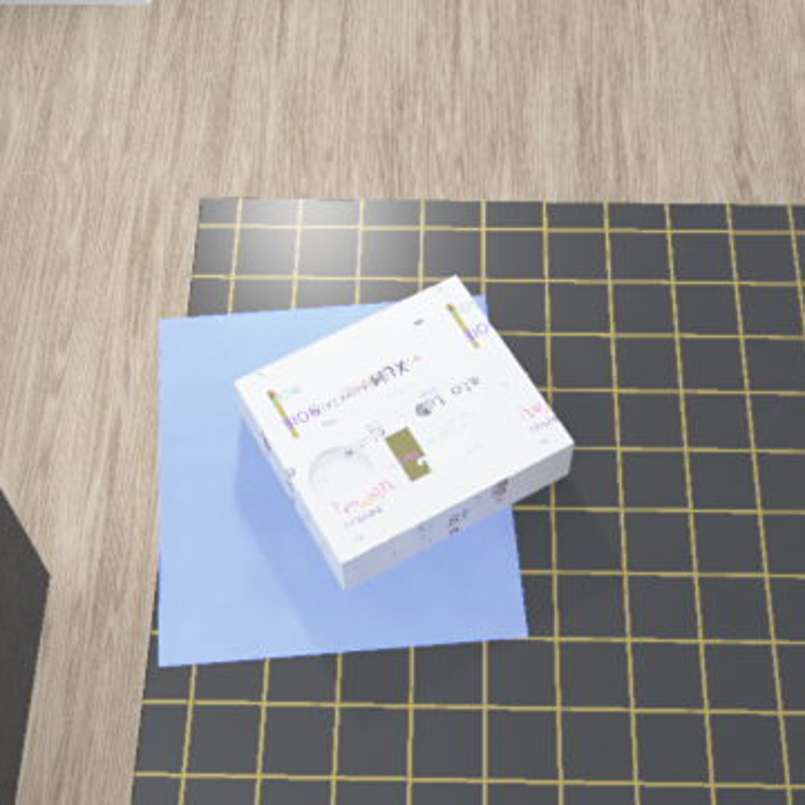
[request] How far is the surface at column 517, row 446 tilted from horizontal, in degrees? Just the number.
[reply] 0
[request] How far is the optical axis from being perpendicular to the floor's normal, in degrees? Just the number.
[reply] 60
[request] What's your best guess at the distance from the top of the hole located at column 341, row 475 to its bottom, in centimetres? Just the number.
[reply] 0.6
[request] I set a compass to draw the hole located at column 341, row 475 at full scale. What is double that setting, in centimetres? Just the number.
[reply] 5.0
